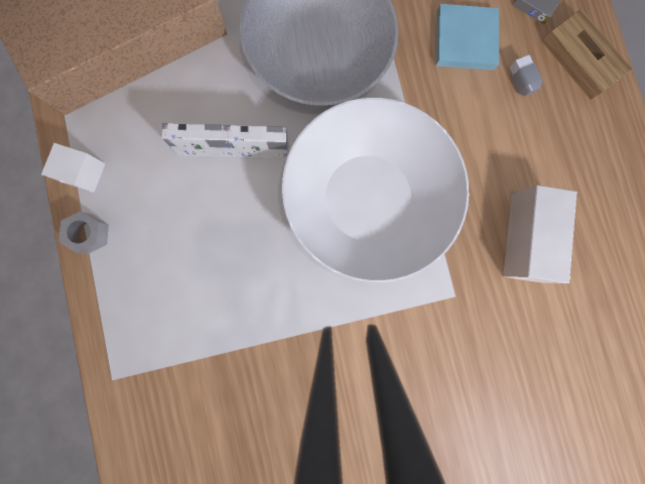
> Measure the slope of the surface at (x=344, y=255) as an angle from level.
45°
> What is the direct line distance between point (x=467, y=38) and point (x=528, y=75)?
7 centimeters
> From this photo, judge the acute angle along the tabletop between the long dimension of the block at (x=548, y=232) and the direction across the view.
81°
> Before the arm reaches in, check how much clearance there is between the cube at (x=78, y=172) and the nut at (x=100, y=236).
2 centimeters
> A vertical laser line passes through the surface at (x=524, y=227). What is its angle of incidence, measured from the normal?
90°
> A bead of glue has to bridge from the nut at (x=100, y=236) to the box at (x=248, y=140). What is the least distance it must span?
9 centimeters
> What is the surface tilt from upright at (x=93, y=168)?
0°
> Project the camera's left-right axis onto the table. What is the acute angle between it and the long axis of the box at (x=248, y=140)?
1°
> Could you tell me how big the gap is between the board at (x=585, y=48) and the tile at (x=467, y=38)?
5 centimeters
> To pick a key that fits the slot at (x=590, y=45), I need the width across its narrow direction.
1 centimeter
